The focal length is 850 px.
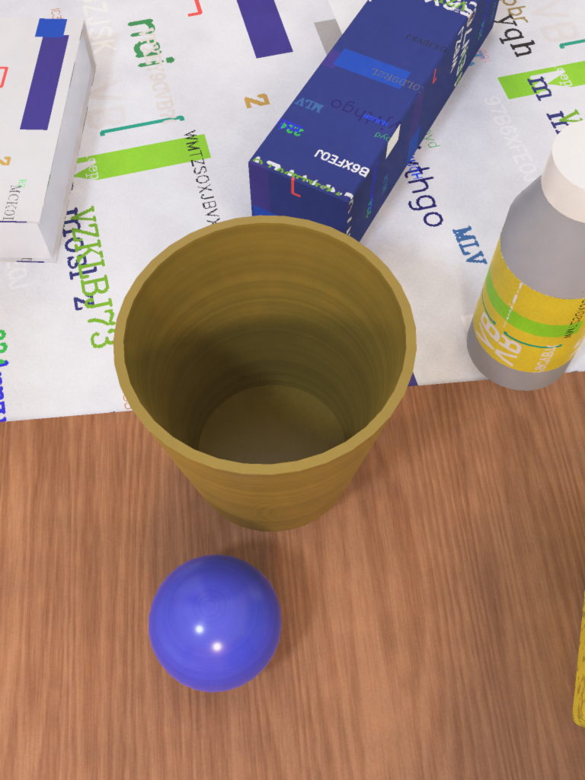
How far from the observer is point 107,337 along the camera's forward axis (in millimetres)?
351

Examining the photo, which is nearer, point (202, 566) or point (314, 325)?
point (202, 566)

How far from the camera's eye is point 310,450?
1.052 feet

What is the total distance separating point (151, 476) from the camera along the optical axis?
32.0 centimetres

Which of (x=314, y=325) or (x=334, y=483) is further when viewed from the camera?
(x=314, y=325)

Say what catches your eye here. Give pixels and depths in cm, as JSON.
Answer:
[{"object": "ball", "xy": [215, 623], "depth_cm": 25.3}]

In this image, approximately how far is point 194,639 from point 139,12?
0.34m

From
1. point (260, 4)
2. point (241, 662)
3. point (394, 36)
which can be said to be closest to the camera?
point (241, 662)

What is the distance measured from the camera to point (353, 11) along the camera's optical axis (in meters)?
0.44

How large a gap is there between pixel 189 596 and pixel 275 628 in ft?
0.10

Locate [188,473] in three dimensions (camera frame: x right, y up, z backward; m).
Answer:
(-0.032, -0.025, -0.258)

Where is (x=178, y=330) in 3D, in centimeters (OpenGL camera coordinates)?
(-3.8, 2.0, -28.4)

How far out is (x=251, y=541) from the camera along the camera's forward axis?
0.31 meters

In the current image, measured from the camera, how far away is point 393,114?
0.35m

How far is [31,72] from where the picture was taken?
384mm

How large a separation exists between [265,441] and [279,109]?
0.589ft

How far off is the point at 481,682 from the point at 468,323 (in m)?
0.14

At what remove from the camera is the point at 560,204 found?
0.839ft
